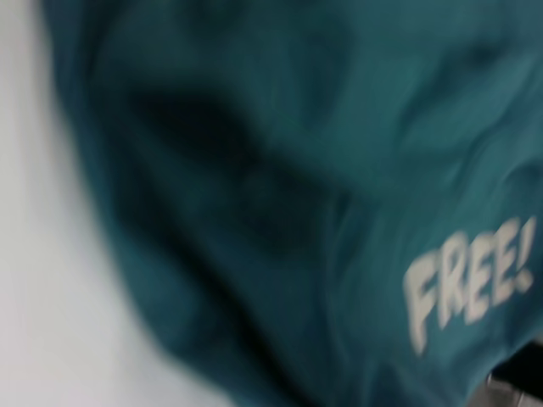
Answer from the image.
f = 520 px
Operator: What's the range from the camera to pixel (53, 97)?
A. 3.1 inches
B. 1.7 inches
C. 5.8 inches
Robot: C
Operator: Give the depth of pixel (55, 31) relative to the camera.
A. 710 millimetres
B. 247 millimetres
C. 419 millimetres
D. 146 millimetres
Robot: D
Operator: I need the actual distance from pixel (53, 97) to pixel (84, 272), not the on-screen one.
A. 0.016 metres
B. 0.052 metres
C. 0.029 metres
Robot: B
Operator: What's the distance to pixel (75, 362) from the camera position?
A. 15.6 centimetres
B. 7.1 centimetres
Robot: A
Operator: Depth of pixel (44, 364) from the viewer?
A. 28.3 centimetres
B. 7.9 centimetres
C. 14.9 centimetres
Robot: C
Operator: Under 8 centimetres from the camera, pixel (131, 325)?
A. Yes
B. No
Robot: B
